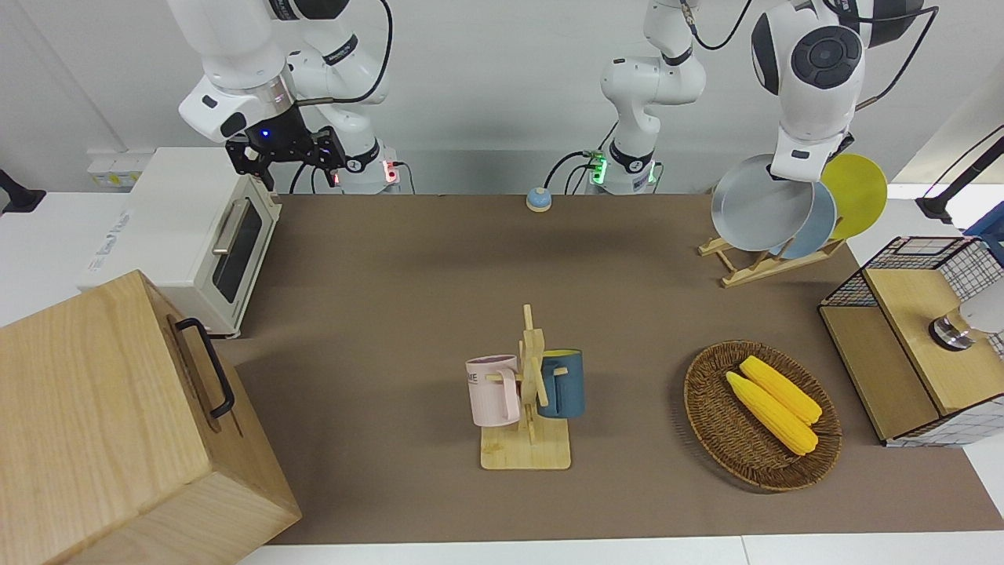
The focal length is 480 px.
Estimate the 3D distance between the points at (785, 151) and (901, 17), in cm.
18.8
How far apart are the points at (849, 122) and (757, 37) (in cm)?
17.0
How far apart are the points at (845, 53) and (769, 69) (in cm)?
9.4
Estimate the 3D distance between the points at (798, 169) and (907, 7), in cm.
21.0
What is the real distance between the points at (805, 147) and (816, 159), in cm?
2.2
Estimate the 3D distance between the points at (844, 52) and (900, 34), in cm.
11.8
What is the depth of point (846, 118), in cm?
63.8
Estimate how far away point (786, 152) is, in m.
0.695
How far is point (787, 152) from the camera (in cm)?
69.4
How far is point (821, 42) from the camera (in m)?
0.561
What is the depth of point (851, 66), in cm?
55.0
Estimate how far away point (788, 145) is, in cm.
69.3
